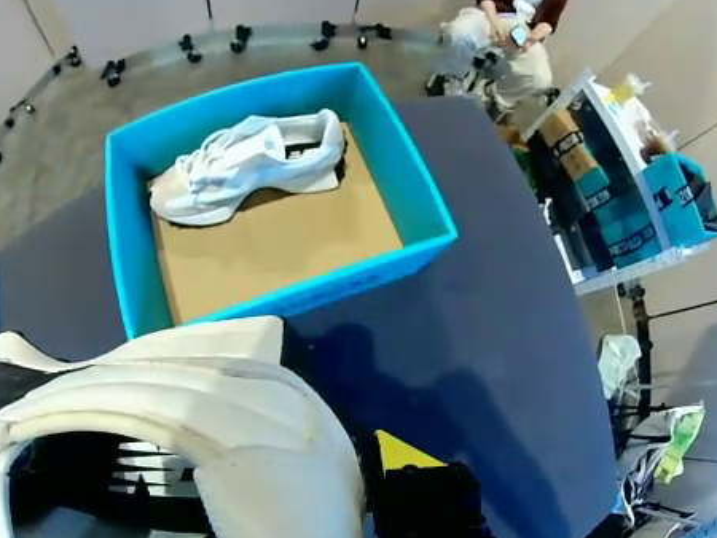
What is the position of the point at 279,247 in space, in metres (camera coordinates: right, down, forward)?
(-0.112, -0.032, 0.470)

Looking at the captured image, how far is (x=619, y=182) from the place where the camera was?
1014 millimetres

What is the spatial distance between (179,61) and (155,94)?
309 millimetres

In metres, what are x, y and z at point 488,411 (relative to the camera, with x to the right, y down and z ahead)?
(0.204, 0.215, 0.457)

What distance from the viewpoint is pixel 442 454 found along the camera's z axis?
428 millimetres

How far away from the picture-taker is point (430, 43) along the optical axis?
191.7 centimetres

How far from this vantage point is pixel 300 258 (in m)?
0.47

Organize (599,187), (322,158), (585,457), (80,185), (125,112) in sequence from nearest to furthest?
(322,158)
(585,457)
(599,187)
(80,185)
(125,112)

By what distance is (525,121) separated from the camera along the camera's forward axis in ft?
6.02

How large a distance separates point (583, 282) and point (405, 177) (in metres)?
1.30

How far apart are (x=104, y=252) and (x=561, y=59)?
2472 mm

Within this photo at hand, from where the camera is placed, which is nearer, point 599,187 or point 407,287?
point 407,287

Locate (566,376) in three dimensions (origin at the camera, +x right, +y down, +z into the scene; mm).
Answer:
(378, 182, 499)

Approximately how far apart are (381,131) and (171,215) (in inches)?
12.35

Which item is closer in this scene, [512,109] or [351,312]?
[351,312]

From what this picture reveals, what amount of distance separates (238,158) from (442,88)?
1.66 meters

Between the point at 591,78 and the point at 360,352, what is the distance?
1387 millimetres

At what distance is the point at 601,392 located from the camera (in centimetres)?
50.6

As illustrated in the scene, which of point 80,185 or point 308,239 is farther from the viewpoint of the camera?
point 80,185

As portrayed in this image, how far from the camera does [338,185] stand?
19.99 inches

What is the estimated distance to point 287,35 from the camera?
1.71 m

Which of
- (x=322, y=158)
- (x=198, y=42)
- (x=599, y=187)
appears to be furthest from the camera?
(x=198, y=42)

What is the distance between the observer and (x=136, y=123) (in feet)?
1.13
